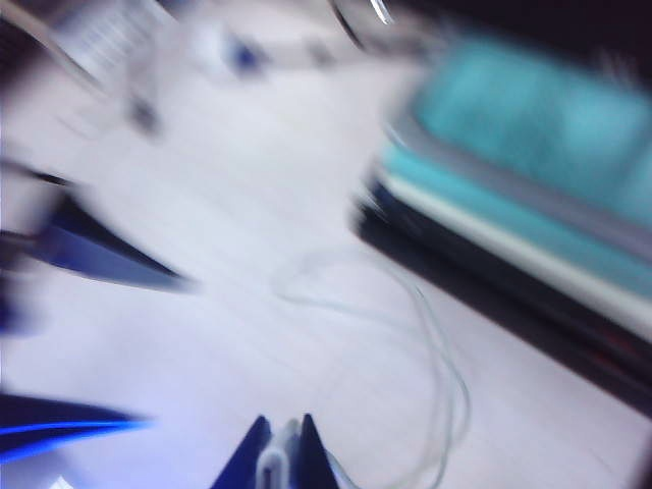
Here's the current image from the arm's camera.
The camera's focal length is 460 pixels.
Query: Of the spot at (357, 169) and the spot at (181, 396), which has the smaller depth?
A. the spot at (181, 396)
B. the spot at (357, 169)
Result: A
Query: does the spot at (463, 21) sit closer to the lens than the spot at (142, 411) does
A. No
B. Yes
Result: B
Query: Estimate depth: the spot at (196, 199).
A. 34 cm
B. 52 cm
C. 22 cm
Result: B
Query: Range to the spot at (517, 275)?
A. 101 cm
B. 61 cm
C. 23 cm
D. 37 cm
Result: D
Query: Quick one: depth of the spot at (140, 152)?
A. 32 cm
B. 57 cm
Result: B
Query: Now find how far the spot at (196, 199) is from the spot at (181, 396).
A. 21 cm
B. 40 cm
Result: A
